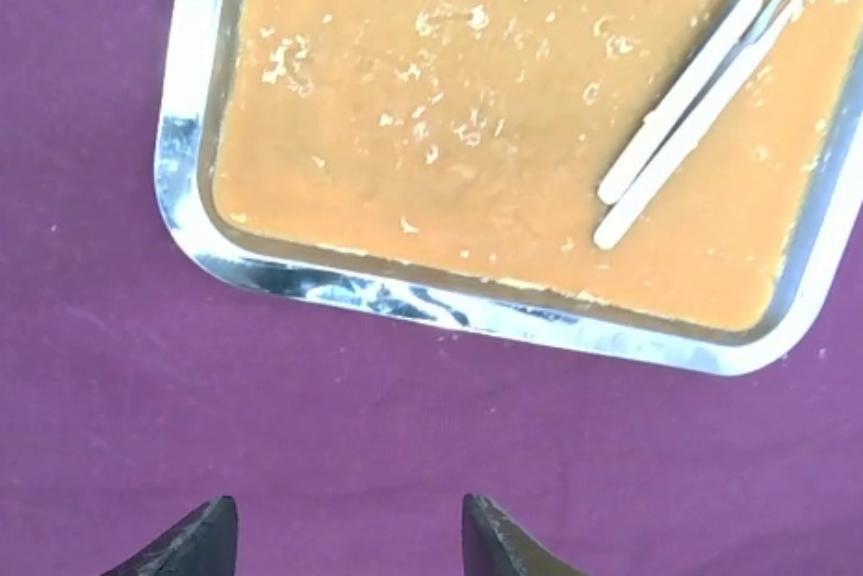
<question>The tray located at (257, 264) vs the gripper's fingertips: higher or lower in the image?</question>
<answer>The tray located at (257, 264) is higher in the image.</answer>
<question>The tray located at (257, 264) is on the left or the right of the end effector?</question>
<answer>Compared with the jaws, the tray located at (257, 264) is off to the left.</answer>
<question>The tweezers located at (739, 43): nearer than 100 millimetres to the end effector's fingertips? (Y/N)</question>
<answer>N</answer>
